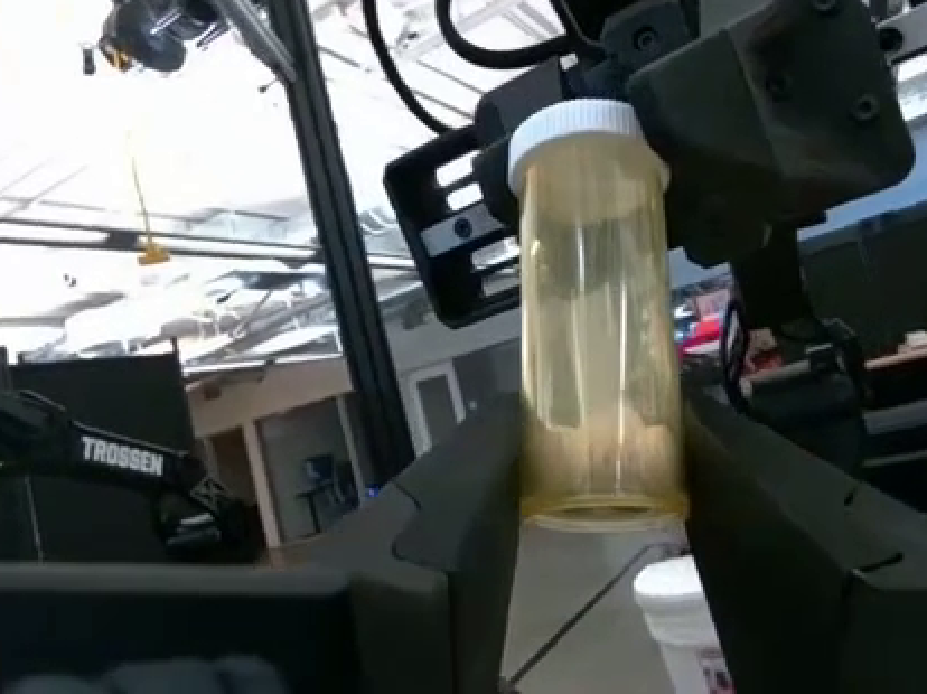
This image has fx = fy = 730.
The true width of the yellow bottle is 2.2 cm.
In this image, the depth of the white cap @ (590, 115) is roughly 11.8 cm.
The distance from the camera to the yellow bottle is 9.2 cm.
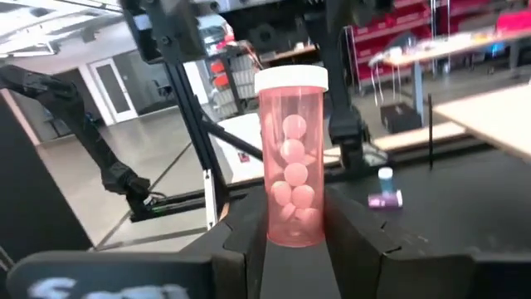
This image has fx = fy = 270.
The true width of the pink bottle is 2.2 cm.
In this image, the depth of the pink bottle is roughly 9.5 cm.
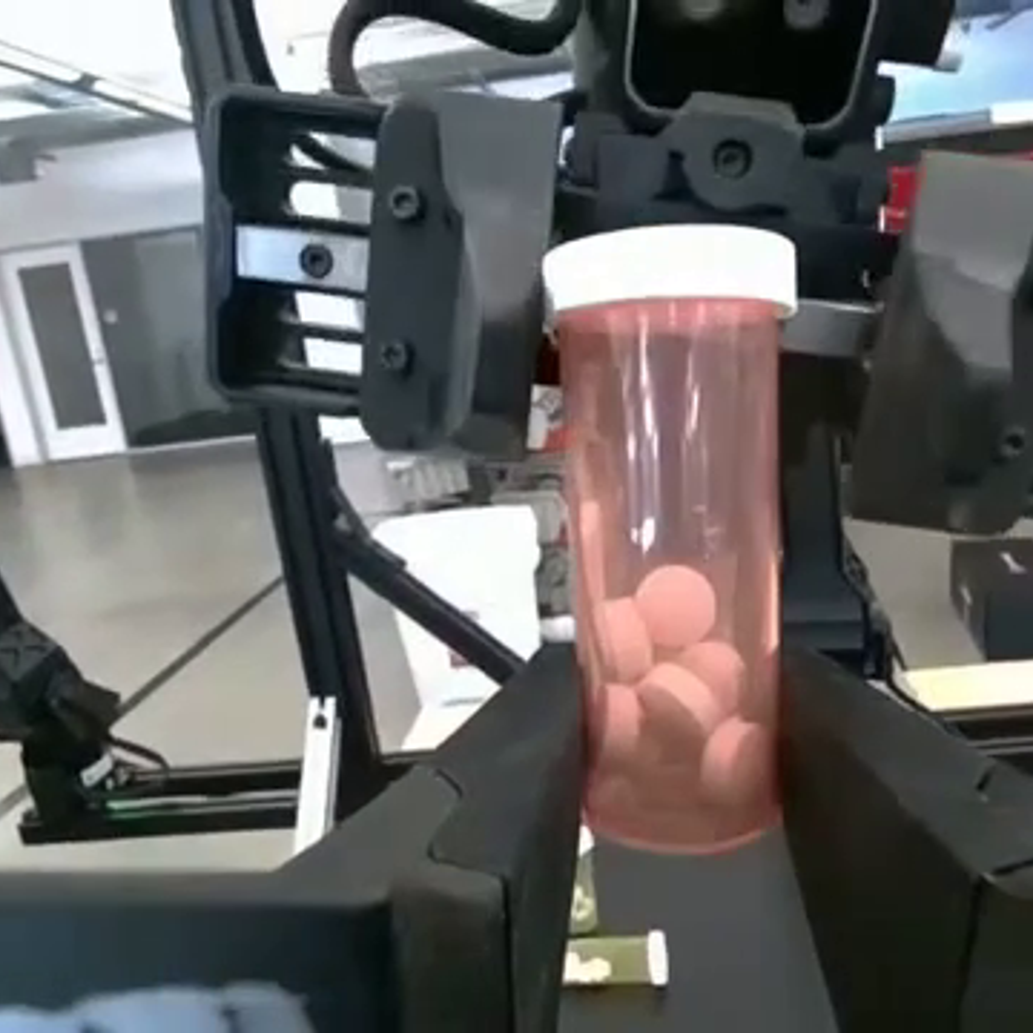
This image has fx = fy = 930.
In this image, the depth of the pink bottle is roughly 9.4 cm.
